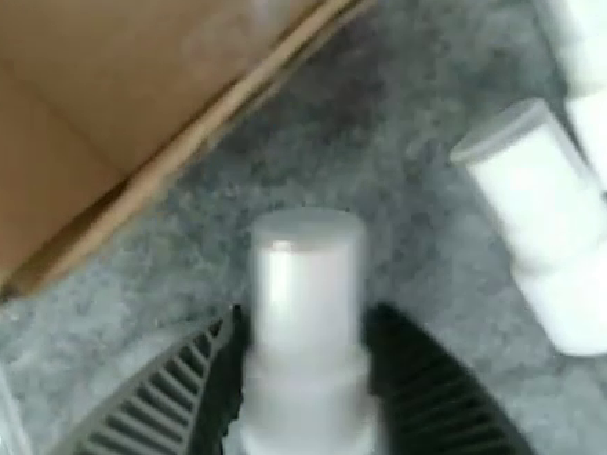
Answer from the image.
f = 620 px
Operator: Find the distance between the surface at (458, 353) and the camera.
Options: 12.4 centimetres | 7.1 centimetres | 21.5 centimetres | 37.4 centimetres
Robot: 12.4 centimetres
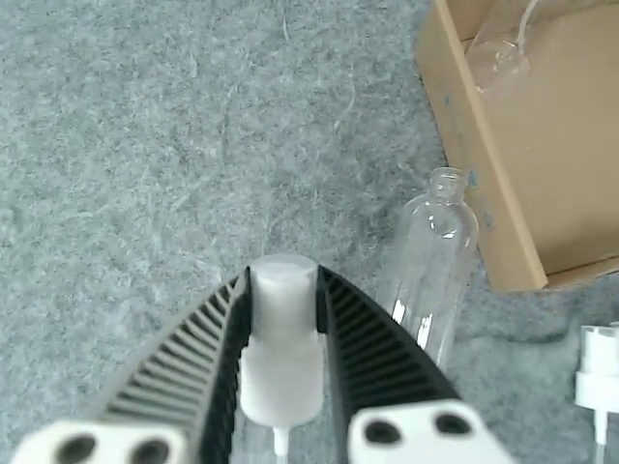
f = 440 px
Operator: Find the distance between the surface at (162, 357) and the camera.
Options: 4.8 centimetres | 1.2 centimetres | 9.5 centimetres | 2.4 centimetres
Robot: 9.5 centimetres
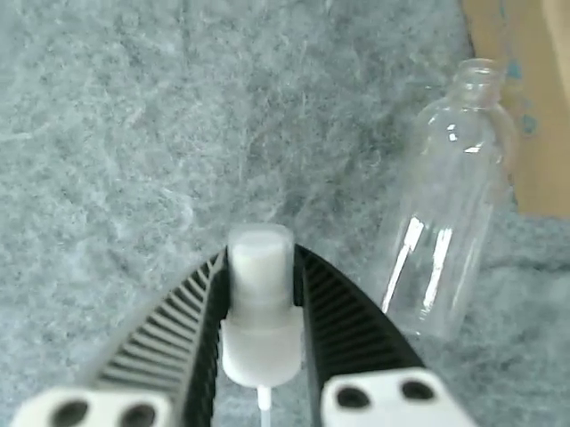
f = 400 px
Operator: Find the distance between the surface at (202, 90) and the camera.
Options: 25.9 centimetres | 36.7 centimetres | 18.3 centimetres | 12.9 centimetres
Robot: 18.3 centimetres
